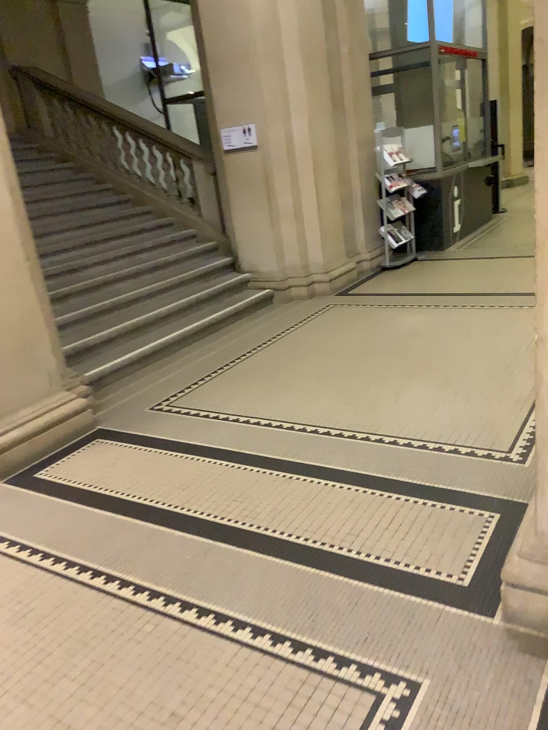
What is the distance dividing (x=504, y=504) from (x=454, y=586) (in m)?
0.58

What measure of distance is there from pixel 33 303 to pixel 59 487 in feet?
3.74

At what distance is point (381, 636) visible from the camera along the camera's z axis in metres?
2.02

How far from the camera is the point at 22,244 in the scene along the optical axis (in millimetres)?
3632

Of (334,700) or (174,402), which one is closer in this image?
(334,700)

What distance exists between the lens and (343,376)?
14.0ft

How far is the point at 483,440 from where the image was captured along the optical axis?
3.17 m

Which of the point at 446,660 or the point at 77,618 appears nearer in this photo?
the point at 446,660

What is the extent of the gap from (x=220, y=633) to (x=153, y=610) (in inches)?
12.2

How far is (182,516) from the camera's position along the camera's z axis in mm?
2900

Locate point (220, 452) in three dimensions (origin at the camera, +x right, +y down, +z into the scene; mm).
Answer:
(-301, 495, 3518)

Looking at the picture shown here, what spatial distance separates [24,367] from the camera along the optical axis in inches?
146

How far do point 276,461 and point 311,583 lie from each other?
3.43 ft

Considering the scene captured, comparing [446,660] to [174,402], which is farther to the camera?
[174,402]

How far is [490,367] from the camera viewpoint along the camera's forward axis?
4.06 m

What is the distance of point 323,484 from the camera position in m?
3.01

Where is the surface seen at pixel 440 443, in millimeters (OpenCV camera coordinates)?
(859, 406, 3207)

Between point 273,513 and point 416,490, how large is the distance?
66 centimetres

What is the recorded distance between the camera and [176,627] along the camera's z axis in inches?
86.7

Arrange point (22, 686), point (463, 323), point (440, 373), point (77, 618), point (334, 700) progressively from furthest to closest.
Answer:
point (463, 323) > point (440, 373) > point (77, 618) > point (22, 686) > point (334, 700)

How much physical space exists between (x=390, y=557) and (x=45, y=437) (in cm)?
231

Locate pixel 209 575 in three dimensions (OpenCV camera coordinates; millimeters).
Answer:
(-255, 828, 2453)

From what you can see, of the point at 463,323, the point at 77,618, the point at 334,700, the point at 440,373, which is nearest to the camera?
the point at 334,700
